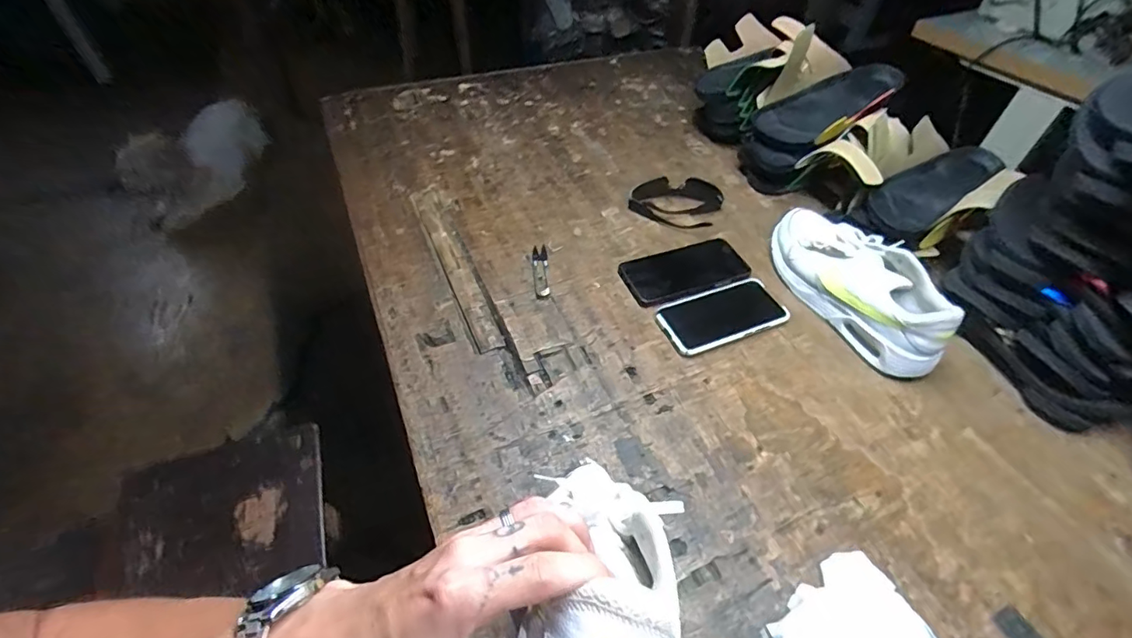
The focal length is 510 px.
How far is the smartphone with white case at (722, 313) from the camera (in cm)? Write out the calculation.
Edge pixels: (666, 336), (773, 298)
True size parallel to the image plane: about 14.3 cm
Size in pixels = sqrt((773 - 666)^2 + (336 - 298)^2) = 114 px
Depth = focal length * true size / size in pixels = 510 * 14.3 / 114 = 64.0 cm
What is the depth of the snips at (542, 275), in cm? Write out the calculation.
Edge pixels: (538, 245), (543, 298)
True size parallel to the image plane: about 7.2 cm
Size in pixels = sqrt((543 - 538)^2 + (298 - 245)^2) = 53 px
Depth = focal length * true size / size in pixels = 510 * 7.2 / 53 = 69.3 cm
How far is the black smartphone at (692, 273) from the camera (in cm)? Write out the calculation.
Edge pixels: (626, 286), (741, 257)
True size parallel to the image plane: about 16.4 cm
Size in pixels = sqrt((741 - 626)^2 + (286 - 257)^2) = 119 px
Depth = focal length * true size / size in pixels = 510 * 16.4 / 119 = 70.3 cm
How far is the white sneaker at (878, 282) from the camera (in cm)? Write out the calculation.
Edge pixels: (785, 214), (940, 360)
True size parallel to the image plane: about 27.2 cm
Size in pixels = sqrt((940 - 785)^2 + (360 - 214)^2) = 213 px
Depth = focal length * true size / size in pixels = 510 * 27.2 / 213 = 65.1 cm
